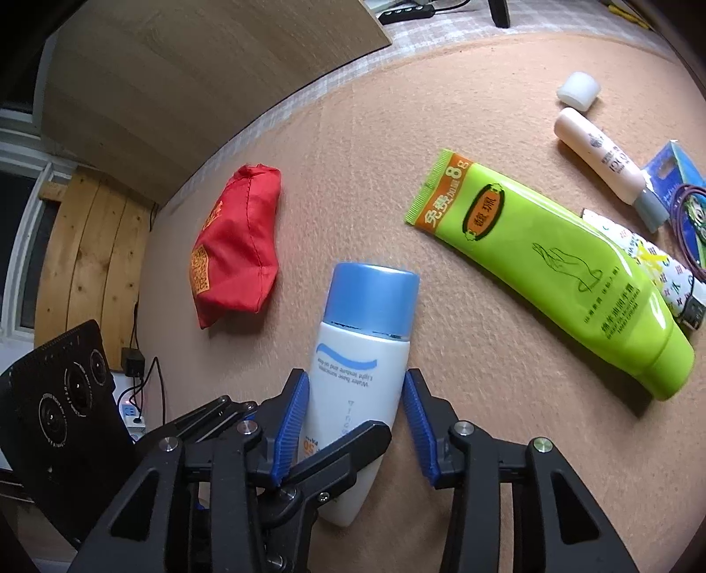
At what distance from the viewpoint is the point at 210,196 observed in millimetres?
304

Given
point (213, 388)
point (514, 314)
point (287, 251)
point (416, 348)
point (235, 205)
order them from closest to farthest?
1. point (514, 314)
2. point (416, 348)
3. point (235, 205)
4. point (287, 251)
5. point (213, 388)

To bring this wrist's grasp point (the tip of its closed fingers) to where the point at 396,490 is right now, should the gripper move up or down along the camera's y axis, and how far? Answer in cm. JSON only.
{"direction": "down", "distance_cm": 6.4}

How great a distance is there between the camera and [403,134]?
0.495 ft

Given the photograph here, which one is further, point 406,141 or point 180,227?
point 180,227

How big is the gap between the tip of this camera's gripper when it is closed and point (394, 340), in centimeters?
3.2

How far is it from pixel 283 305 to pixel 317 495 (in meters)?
0.134

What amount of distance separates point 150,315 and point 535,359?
53.6cm

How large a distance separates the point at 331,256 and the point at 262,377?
0.334ft

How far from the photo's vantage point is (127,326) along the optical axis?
0.459 meters

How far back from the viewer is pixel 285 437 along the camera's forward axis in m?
0.081

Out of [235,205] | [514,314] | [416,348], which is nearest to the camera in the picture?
[514,314]

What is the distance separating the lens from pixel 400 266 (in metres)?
0.141

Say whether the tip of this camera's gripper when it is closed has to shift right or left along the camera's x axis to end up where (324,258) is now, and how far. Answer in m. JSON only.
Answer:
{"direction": "left", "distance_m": 0.020}

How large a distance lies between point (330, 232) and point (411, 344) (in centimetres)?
9.0

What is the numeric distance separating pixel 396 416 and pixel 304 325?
0.081 metres

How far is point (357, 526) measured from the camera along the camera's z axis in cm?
12.9

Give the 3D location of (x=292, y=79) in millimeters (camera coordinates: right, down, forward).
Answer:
(-71, -258, 226)

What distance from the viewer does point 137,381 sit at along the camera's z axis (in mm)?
415

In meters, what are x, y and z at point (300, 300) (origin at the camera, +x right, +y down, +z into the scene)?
(-0.035, -0.003, 0.177)

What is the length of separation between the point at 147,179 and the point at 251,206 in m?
0.446

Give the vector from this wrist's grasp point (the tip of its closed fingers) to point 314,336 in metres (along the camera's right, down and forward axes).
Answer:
(-0.026, -0.017, 0.037)

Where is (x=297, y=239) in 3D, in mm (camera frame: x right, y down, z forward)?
(-41, -48, 189)

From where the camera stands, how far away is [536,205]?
89 mm

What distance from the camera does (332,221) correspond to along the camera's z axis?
0.172 m

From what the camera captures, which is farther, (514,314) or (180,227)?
(180,227)

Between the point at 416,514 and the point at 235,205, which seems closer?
the point at 416,514
